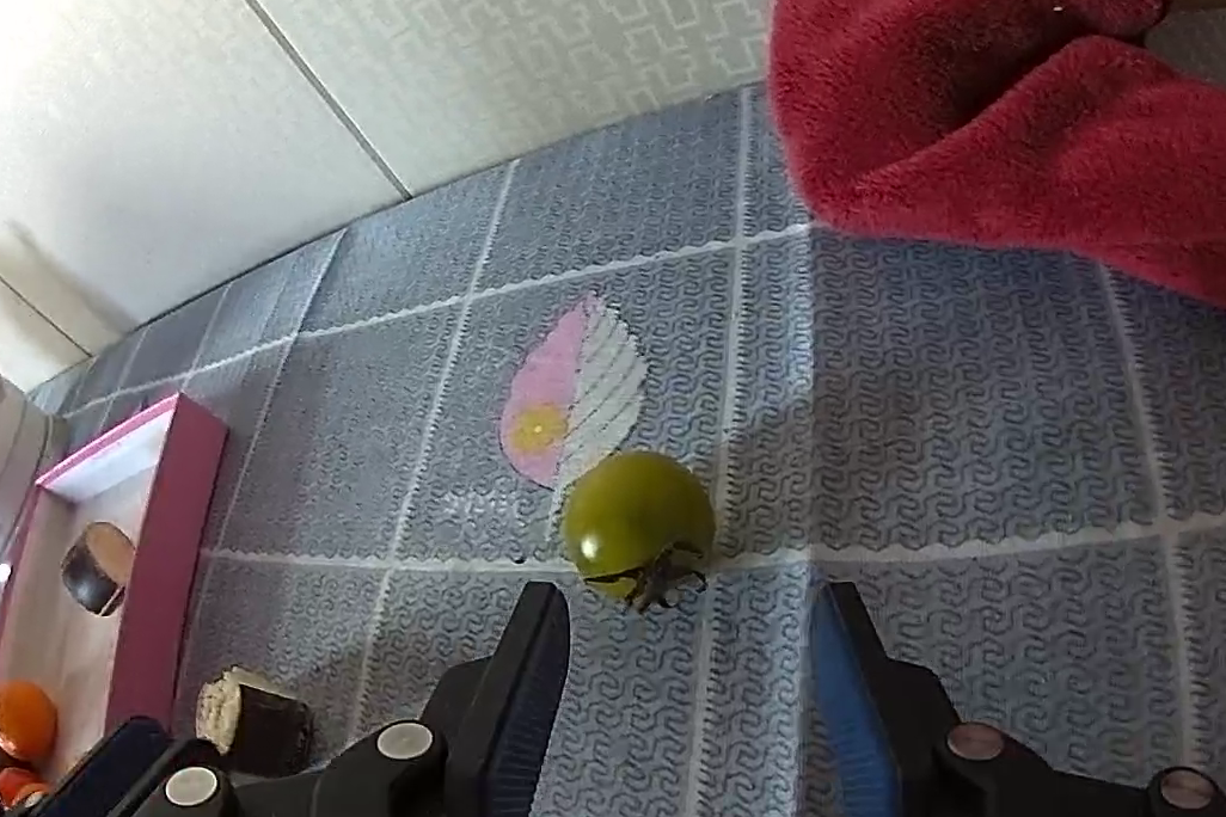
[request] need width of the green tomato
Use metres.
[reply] To fit around the green tomato, the fingers should spread 0.033 meters.
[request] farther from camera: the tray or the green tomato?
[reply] From the camera's viewpoint, the farther of the tray and the green tomato is the tray.
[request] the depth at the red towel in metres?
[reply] The distance from the camera to the red towel is 0.136 meters.
